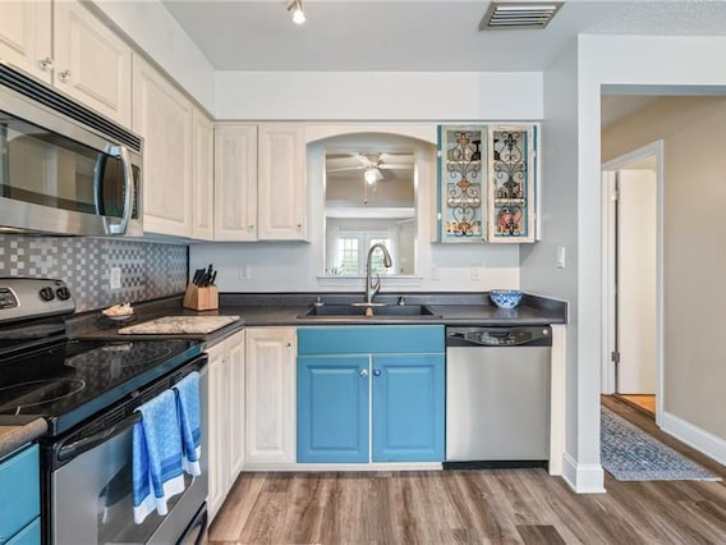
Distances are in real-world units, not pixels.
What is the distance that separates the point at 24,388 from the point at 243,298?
1.85 metres

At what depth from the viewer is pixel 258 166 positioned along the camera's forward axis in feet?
8.73

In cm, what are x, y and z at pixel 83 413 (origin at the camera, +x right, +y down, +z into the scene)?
(-67, 34, 96)

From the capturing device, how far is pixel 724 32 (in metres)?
2.19

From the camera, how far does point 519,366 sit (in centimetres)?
231

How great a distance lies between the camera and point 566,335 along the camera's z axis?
7.55 ft

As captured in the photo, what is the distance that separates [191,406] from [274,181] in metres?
1.63

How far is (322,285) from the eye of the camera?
2.98 metres

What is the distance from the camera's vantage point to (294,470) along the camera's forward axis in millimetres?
2351

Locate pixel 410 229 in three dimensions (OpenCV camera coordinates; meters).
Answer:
(0.36, -0.32, 2.98)

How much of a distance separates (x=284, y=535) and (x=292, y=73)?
2.67 m

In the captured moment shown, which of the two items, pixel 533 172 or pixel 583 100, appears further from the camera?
pixel 533 172

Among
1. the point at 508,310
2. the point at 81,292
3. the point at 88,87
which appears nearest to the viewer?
the point at 88,87

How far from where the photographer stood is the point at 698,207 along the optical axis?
2.66m

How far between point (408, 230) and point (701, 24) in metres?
2.00

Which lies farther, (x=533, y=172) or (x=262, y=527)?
(x=533, y=172)

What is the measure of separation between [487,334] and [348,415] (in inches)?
37.0

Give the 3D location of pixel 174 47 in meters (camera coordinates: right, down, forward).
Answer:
(-0.98, -1.17, 2.08)

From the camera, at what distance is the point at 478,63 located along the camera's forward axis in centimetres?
253

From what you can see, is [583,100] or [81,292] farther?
[583,100]

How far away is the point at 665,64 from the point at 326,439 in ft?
9.53

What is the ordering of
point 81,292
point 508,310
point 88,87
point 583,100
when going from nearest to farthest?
point 88,87, point 81,292, point 583,100, point 508,310

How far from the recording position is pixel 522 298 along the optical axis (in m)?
2.83
